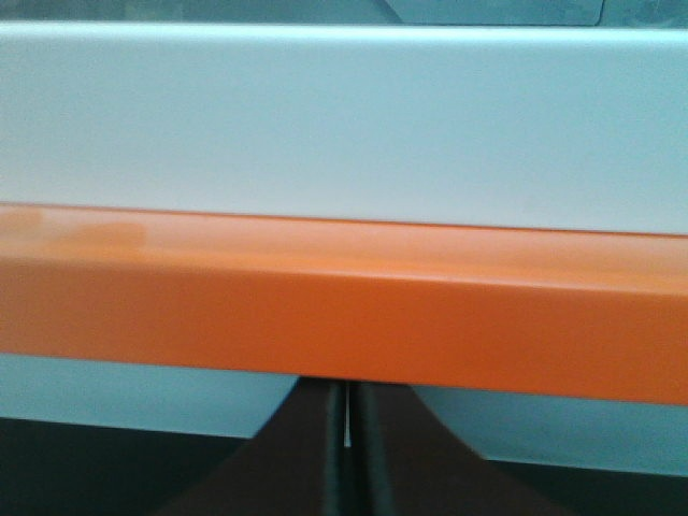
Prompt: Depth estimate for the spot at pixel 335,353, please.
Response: 9 cm

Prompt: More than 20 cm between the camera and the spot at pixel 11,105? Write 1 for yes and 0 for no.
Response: 0

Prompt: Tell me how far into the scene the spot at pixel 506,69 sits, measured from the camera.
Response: 10 cm

